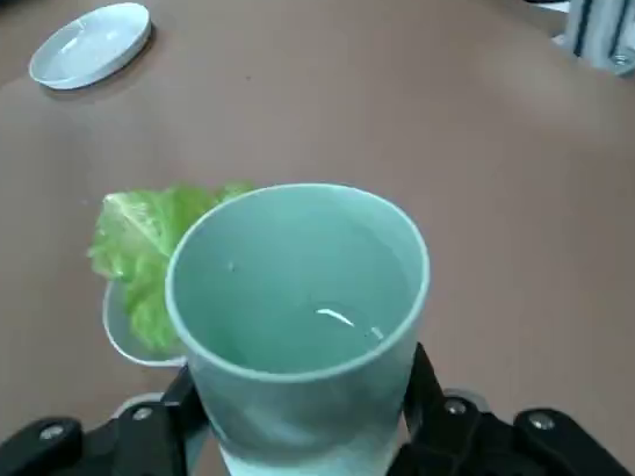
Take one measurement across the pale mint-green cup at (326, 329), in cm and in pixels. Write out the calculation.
Real size ≈ 5.6 cm
Edge pixels: (177, 329), (417, 329)
Size in the image = 417 - 177 = 240 px
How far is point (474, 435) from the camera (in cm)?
9.4
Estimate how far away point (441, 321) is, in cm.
30.4
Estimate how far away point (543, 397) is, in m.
0.26
